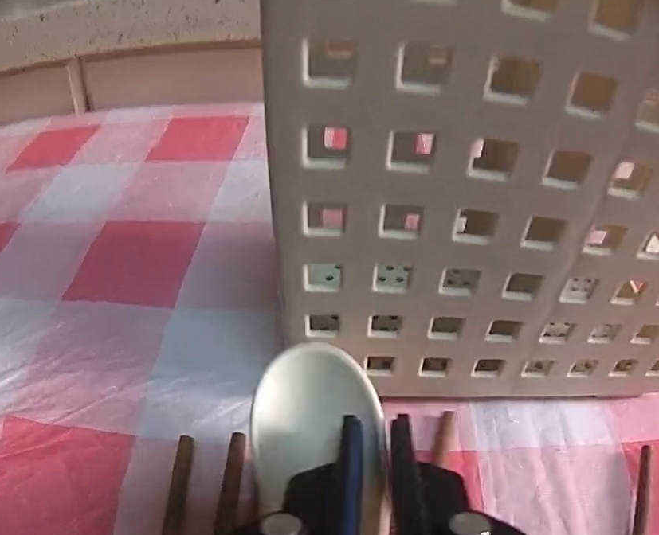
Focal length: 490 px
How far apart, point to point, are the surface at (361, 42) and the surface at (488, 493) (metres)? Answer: approximately 0.130m
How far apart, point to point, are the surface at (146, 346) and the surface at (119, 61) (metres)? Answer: approximately 0.238m
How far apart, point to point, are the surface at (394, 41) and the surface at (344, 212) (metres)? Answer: approximately 0.040m
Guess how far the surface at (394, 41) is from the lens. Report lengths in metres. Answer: approximately 0.081m
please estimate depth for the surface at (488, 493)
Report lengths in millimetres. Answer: approximately 135mm
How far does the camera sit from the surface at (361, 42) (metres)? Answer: approximately 0.081m
